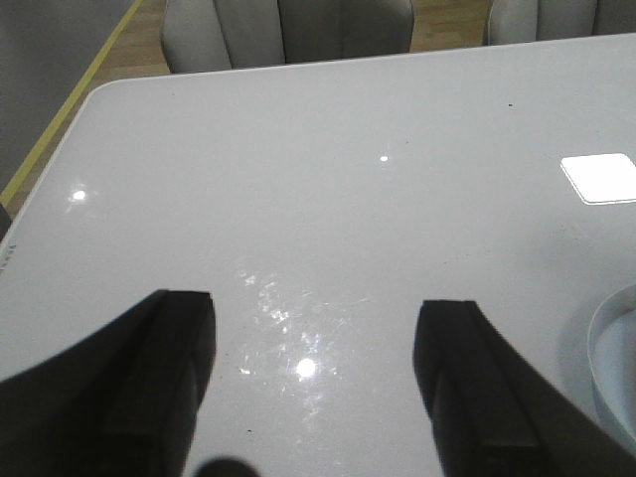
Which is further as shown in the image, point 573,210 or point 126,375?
point 573,210

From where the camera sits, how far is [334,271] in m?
0.48

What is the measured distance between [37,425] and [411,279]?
41.8 cm

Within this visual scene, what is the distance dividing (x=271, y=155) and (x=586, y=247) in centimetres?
37.2

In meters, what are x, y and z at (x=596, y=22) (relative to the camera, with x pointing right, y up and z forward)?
(0.536, 0.375, 0.948)

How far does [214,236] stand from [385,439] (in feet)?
0.90

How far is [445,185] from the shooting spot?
0.56 metres

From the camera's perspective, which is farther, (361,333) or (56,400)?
(361,333)

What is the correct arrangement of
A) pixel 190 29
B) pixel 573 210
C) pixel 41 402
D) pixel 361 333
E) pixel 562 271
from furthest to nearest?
1. pixel 190 29
2. pixel 573 210
3. pixel 562 271
4. pixel 361 333
5. pixel 41 402

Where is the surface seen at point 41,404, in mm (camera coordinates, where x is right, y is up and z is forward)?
(-39, -26, 68)

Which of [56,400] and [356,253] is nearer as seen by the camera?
[56,400]

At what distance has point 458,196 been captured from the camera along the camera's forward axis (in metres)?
0.54

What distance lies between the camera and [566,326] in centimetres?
41.3

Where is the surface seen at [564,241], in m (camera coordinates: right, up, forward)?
(0.241, -0.025, 0.481)

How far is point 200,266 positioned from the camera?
49.8 centimetres

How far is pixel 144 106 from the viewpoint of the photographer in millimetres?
748

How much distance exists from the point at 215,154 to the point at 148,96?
0.21m

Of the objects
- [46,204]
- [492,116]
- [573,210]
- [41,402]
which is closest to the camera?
[41,402]

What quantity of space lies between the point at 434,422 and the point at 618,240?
466 mm

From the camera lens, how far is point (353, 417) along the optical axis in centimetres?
37.1

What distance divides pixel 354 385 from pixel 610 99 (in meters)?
0.54

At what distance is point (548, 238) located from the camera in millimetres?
486

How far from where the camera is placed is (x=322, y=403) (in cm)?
38.1
